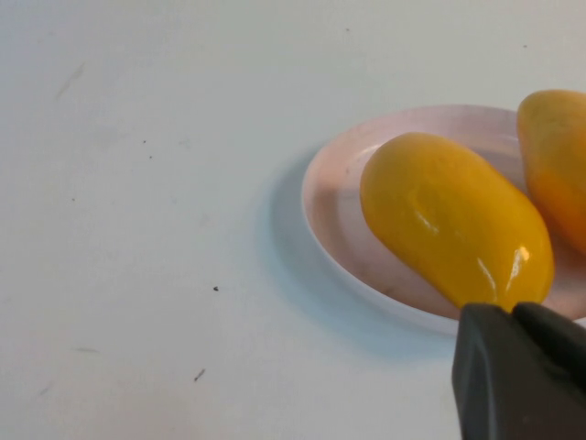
Q1. Which half of the frame is the worse place to drop a tool that must not touch the mango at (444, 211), right or left?
A1. right

Q2. If the mango were nudged away from the picture's centre line, which way would it travel, right or left?
A2. right

